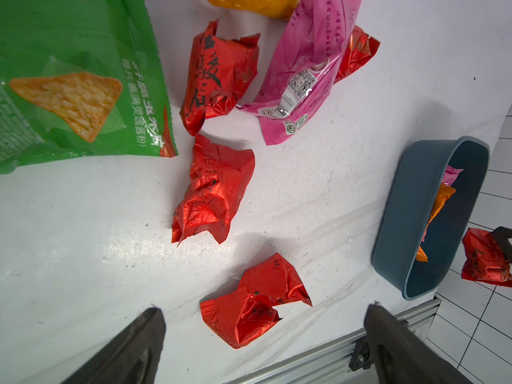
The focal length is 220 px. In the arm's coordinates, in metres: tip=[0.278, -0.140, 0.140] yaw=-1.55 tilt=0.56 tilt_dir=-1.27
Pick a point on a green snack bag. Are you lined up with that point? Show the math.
Green snack bag: pixel (39, 83)
Going straight down, the gripper lands at: (190, 221)
Gap right in the picture ≈ -0.067 m
Gap up in the picture ≈ 0.090 m
Picture right, in the arm's axes = (cos(yaw), sin(yaw)) = (cos(-1.55), sin(-1.55)) = (0.021, -1.000)
Picture up, in the arm's axes = (-sin(yaw), cos(yaw)) = (1.000, 0.021)
Move = gap right * picture right + gap up * picture up = -0.067 * (0.021, -1.000) + 0.090 * (1.000, 0.021) = (0.089, 0.069) m
New position = tip + move = (0.278, -0.140) + (0.089, 0.069) = (0.367, -0.071) m
Distance to move = sqrt(0.089^2 + 0.069^2) = 0.113 m
Lined up (within 0.02 m)? 0.113 >= 0.02, so no
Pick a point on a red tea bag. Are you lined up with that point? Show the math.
Red tea bag: pixel (485, 262)
Going straight down, the gripper lands at: (190, 221)
Gap right in the picture ≈ 0.339 m
Gap up in the picture ≈ -0.092 m
Picture right, in the arm's axes = (cos(yaw), sin(yaw)) = (cos(-1.55), sin(-1.55)) = (0.021, -1.000)
Picture up, in the arm's axes = (-sin(yaw), cos(yaw)) = (1.000, 0.021)
Move = gap right * picture right + gap up * picture up = 0.339 * (0.021, -1.000) + (-0.092) * (1.000, 0.021) = (-0.085, -0.341) m
New position = tip + move = (0.278, -0.140) + (-0.085, -0.341) = (0.193, -0.481) m
Distance to move = sqrt((-0.085)^2 + (-0.341)^2) = 0.351 m
Lined up (within 0.02 m)? 0.351 >= 0.02, so no
